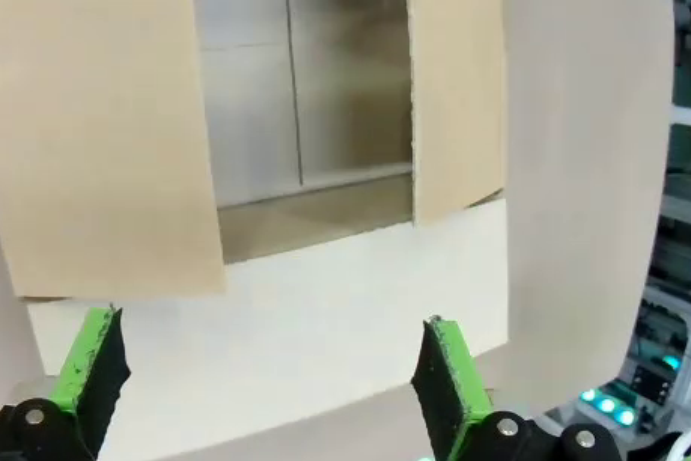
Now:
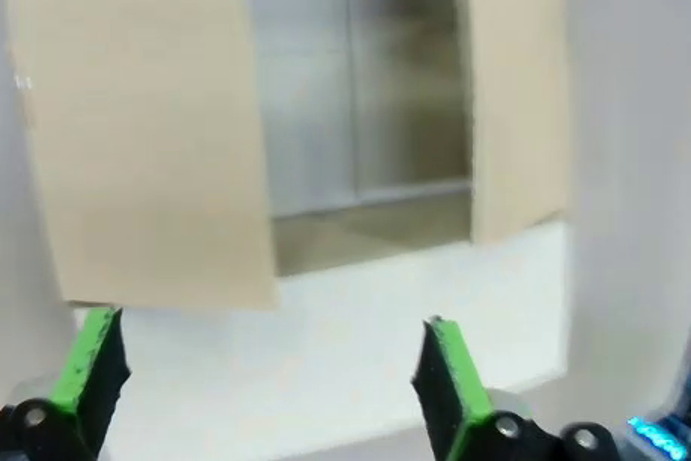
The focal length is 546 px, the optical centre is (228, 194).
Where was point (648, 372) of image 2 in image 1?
[594, 347]
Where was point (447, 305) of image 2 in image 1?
[393, 285]
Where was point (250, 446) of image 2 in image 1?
[208, 429]
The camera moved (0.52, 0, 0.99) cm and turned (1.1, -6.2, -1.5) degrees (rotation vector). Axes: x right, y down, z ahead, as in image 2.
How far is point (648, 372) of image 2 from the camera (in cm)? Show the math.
In image 1: (594, 347)
Lens distortion: too large to triangulate
Depth by eye ≈ 55.7 cm
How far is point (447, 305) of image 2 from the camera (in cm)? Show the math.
In image 1: (393, 285)
Lens distortion: too large to triangulate
Depth by eye ≈ 33.8 cm
